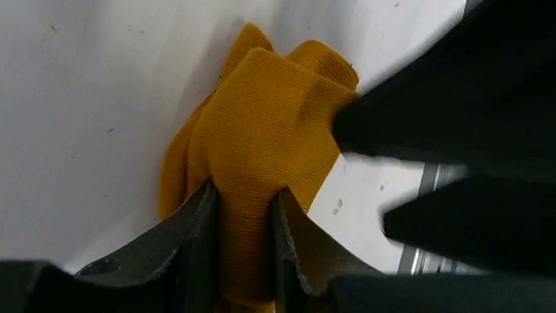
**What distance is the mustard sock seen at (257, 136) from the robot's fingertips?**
approx 2.6 cm

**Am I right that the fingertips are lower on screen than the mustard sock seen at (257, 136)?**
yes

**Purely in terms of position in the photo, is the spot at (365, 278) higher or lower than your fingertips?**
lower

